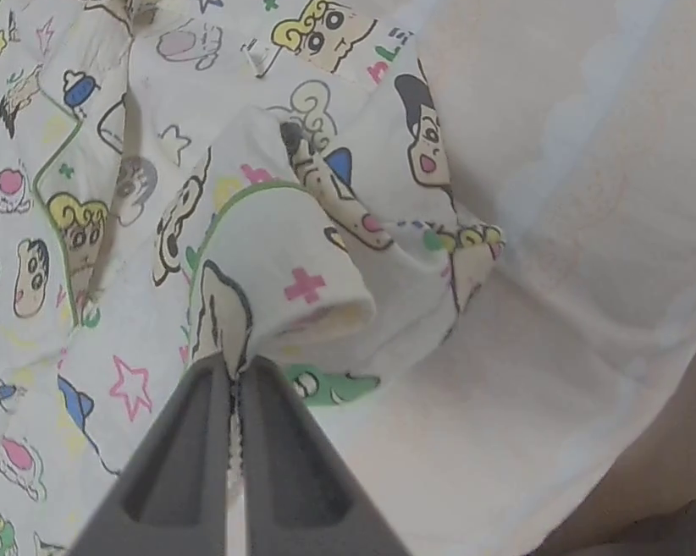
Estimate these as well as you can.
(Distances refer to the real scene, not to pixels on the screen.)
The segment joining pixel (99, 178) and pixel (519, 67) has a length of 18.7 centimetres.
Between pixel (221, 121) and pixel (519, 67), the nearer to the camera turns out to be pixel (519, 67).
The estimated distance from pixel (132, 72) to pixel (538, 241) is 19.5 centimetres.
